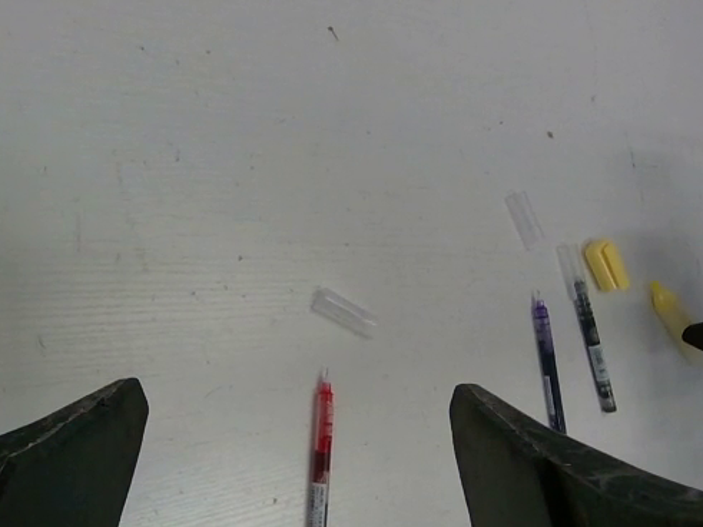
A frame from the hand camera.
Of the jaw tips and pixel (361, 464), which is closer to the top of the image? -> the jaw tips
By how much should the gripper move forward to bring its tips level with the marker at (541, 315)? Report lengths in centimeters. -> 20 cm
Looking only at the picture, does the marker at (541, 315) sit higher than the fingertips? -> yes
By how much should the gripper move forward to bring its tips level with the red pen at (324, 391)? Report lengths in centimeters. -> 10 cm
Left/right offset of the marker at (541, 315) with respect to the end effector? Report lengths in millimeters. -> 175 mm right
